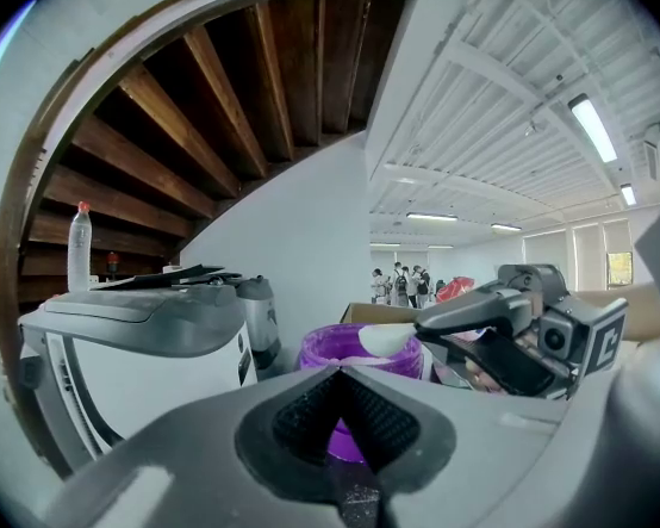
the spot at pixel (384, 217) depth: 380 centimetres
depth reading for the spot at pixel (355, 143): 153 centimetres
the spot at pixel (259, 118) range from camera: 92 centimetres
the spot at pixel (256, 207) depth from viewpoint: 141 centimetres
